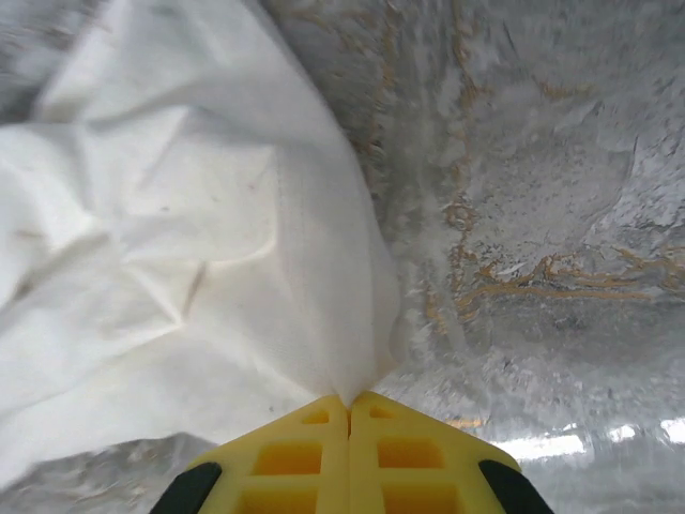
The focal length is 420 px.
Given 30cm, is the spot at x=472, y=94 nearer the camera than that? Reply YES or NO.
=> YES.
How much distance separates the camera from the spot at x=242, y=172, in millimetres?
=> It's 171mm away.
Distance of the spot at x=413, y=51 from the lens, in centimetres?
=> About 15.9cm from the camera.
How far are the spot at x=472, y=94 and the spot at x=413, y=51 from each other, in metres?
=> 0.028m or so.
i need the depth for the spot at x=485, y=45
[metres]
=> About 0.151m from the camera.
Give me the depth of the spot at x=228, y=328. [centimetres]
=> Roughly 19.1cm.
